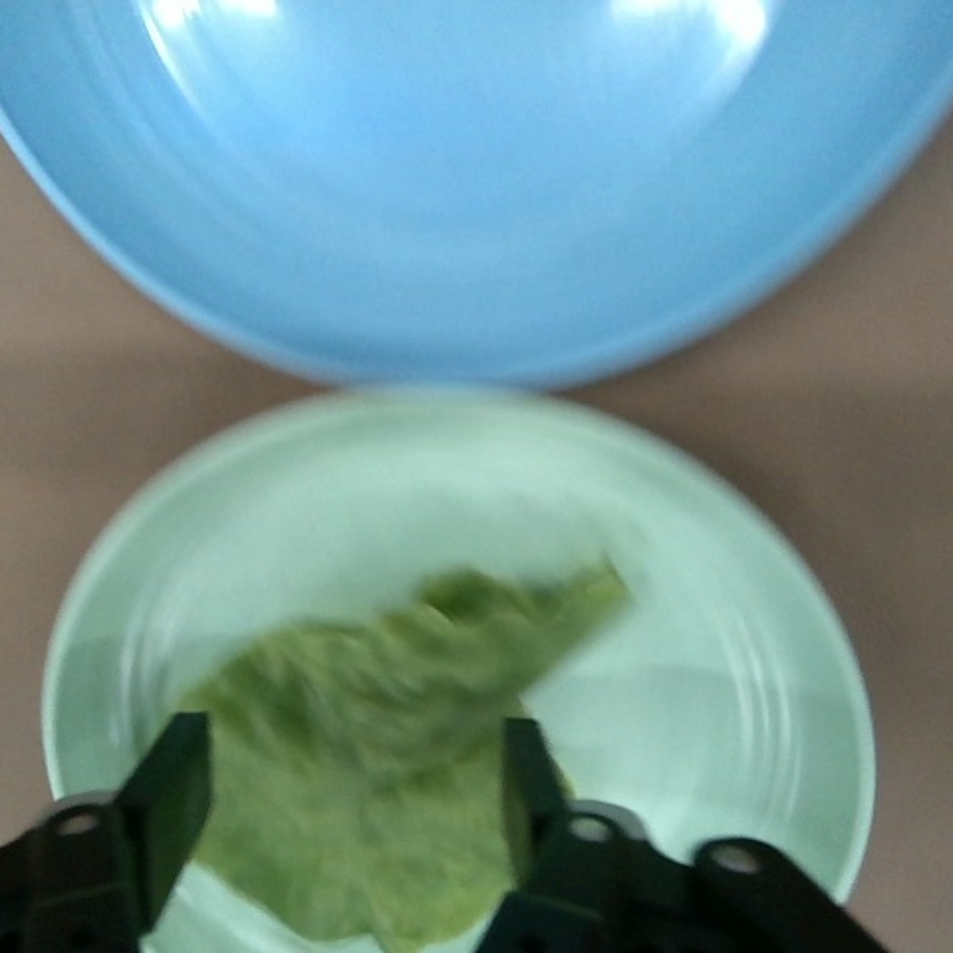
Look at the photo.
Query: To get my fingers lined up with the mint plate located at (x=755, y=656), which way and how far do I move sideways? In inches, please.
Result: right by 3.7
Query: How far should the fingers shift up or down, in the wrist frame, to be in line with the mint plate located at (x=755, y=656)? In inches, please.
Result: up by 0.8
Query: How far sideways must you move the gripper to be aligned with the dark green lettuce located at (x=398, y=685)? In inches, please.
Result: right by 0.4
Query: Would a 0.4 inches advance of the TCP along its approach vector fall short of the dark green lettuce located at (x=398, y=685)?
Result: Yes.
